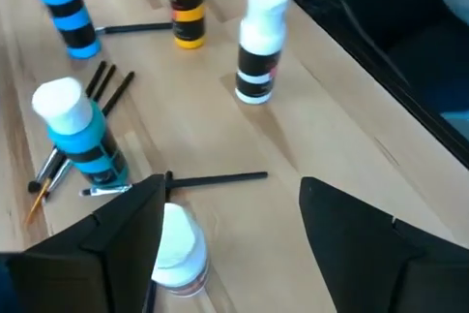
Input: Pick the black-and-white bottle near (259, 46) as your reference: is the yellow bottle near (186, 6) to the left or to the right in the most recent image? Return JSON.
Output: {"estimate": "left"}
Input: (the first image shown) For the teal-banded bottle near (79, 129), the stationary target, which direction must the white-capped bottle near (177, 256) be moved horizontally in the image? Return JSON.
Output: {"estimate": "left"}
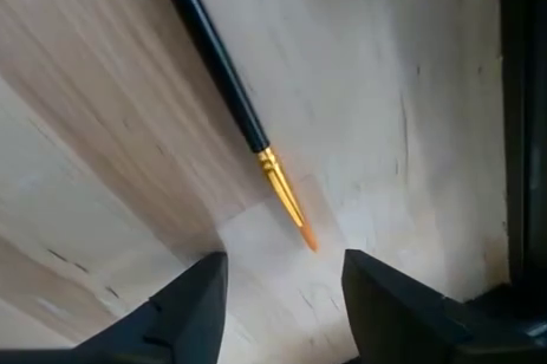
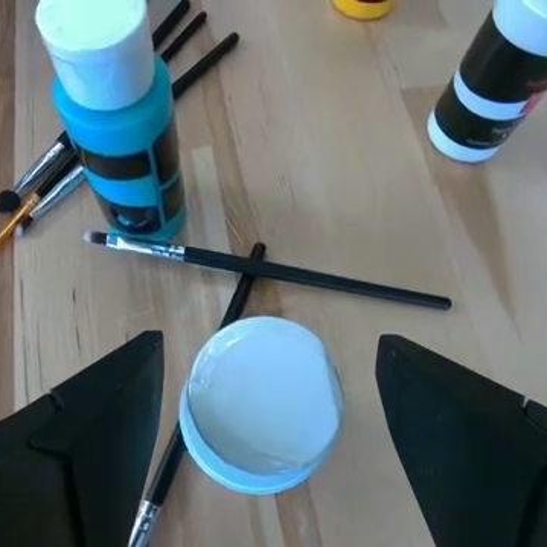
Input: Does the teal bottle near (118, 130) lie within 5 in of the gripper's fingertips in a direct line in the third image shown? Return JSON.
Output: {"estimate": true}
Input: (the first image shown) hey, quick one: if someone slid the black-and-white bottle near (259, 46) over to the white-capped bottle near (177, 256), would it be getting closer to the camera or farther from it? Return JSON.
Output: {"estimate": "closer"}
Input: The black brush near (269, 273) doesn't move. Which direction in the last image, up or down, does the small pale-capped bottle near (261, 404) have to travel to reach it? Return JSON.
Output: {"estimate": "up"}
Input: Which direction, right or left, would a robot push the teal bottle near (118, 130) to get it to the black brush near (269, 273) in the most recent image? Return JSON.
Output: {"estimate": "right"}
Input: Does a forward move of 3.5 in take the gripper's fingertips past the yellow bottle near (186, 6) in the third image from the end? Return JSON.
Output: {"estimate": false}
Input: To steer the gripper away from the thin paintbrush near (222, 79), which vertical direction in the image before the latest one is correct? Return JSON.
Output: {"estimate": "down"}
